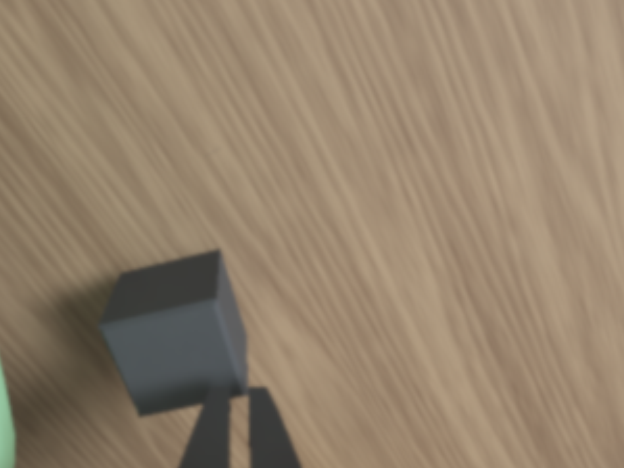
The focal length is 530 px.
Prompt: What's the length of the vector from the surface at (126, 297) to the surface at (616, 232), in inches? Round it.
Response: 5 in

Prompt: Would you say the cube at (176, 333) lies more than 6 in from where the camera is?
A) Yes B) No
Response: B

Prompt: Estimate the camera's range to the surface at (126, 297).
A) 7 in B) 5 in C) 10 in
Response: B

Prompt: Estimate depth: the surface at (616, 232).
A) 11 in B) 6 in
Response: B

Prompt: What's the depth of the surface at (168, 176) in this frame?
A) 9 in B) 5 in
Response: B

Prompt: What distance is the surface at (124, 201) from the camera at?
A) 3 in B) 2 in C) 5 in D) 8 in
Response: C

